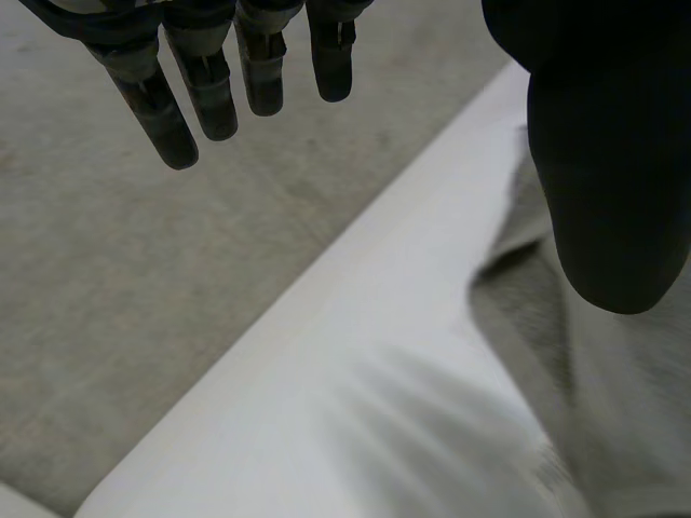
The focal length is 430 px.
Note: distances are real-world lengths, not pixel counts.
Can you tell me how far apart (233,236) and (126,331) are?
0.211 metres

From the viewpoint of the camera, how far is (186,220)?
646 mm

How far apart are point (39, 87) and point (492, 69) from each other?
0.785 meters

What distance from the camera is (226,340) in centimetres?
68.4

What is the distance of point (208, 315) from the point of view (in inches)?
26.40

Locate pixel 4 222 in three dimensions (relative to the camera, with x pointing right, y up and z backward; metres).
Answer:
(-0.449, 0.052, -0.552)

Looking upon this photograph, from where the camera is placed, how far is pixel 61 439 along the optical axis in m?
0.599

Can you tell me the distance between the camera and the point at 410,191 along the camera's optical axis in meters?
0.668

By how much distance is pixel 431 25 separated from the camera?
2.604ft

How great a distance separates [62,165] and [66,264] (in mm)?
136

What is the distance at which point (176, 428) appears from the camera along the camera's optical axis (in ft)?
1.927

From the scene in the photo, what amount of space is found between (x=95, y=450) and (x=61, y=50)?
56.4 cm

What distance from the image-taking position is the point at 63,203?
1.893 ft

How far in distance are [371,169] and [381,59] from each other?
19.8 cm

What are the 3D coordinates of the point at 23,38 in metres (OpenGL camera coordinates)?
(-0.418, 0.291, -0.545)

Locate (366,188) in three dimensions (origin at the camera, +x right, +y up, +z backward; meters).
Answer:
(0.036, 0.134, -0.767)

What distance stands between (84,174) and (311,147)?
34.1 centimetres

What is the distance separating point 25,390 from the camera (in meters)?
0.577
